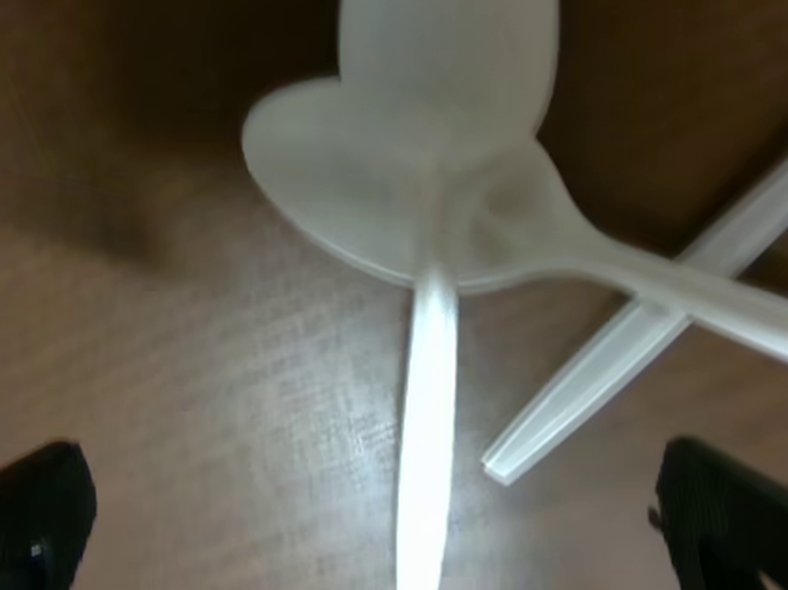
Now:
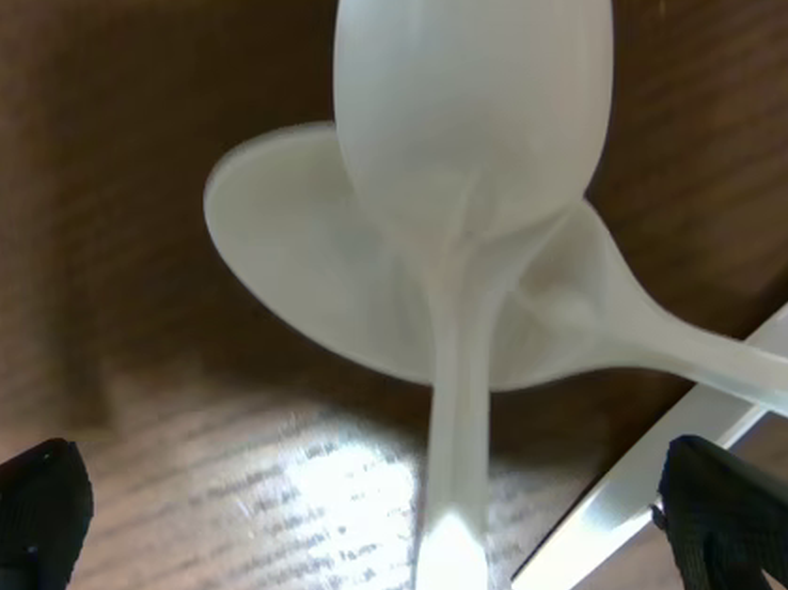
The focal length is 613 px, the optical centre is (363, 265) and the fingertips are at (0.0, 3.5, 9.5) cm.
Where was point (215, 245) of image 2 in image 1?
[249, 170]
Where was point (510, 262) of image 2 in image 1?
[474, 190]
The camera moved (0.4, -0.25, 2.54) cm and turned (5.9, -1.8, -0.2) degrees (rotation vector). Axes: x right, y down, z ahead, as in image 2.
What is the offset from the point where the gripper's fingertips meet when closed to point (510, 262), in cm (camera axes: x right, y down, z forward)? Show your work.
Match in image 1: (474, 190)
Lens distortion: small, but the shift is too small to rely on once the turn is undone
Depth ≈ 9.0 cm
Right of the camera = (x - centre x) * depth / focal length = (510 - 363) * 9.0 / 613 = 2.2 cm
Down from the camera = (y - centre y) * depth / focal length = (262 - 265) * 9.0 / 613 = 0.0 cm
Offset = (right, down, depth) - fingertips = (2.2, 0.0, 9.0) - (0.0, 3.5, 9.5) = (2.2, -3.5, -0.5) cm
If I closed now, would that point be between the fingertips? no
